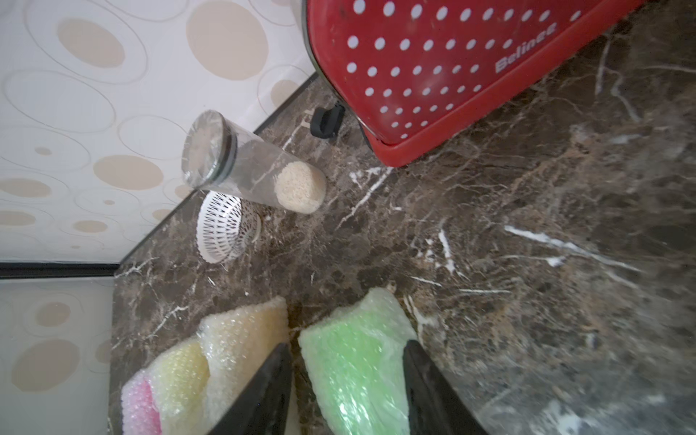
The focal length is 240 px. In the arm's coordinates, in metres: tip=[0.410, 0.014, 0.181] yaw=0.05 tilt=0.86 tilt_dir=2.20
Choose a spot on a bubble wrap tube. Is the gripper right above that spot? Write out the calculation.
Bubble wrap tube: pixel (351, 346)
Where the gripper would land: (441, 307)
Gap right in the picture ≈ -0.054 m
Gap up in the picture ≈ -0.023 m
Picture right, in the arm's axes = (cos(yaw), sin(yaw)) = (cos(0.05), sin(0.05)) = (0.999, 0.050)
Picture up, in the arm's axes = (-sin(yaw), cos(yaw)) = (-0.050, 0.999)
Move = gap right × picture right + gap up × picture up = -0.054 × (0.999, 0.050) + (-0.023) × (-0.050, 0.999) = (-0.053, -0.026) m
Target = tip + move = (0.410, 0.014) + (-0.053, -0.026) = (0.357, -0.012) m
Distance to move = √((-0.053)² + (-0.026)²) = 0.059 m
Lined up (within 0.02 m)? 0.059 ≥ 0.02, so no
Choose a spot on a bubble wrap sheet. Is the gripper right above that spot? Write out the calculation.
Bubble wrap sheet: pixel (141, 415)
Where the gripper would land: (441, 307)
Gap right in the picture ≈ -0.399 m
Gap up in the picture ≈ -0.156 m
Picture right, in the arm's axes = (cos(yaw), sin(yaw)) = (cos(0.05), sin(0.05)) = (0.999, 0.050)
Picture up, in the arm's axes = (-sin(yaw), cos(yaw)) = (-0.050, 0.999)
Move = gap right × picture right + gap up × picture up = -0.399 × (0.999, 0.050) + (-0.156) × (-0.050, 0.999) = (-0.391, -0.176) m
Target = tip + move = (0.410, 0.014) + (-0.391, -0.176) = (0.019, -0.162) m
Distance to move = √((-0.391)² + (-0.176)²) = 0.429 m
Lined up (within 0.02 m)? 0.429 ≥ 0.02, so no
